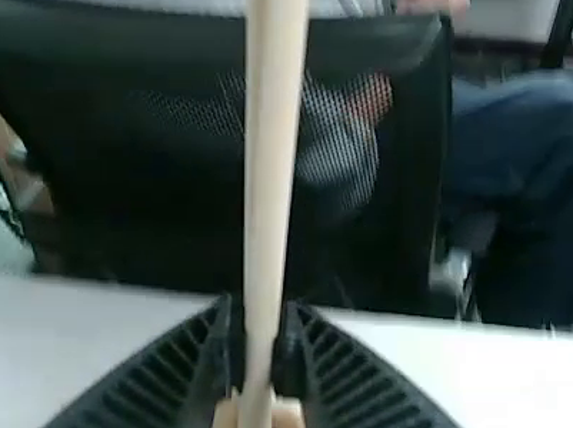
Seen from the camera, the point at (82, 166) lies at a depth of 51.8 centimeters.
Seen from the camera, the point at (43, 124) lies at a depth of 49.5 centimeters.
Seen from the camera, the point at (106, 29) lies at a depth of 34.1 centimeters.
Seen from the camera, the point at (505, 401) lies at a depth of 34.2 centimeters.
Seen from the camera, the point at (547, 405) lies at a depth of 34.0 centimeters.
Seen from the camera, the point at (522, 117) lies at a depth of 58.2 centimeters.
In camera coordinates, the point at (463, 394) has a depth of 34.4 centimeters.
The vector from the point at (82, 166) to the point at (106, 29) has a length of 19.9 centimeters.
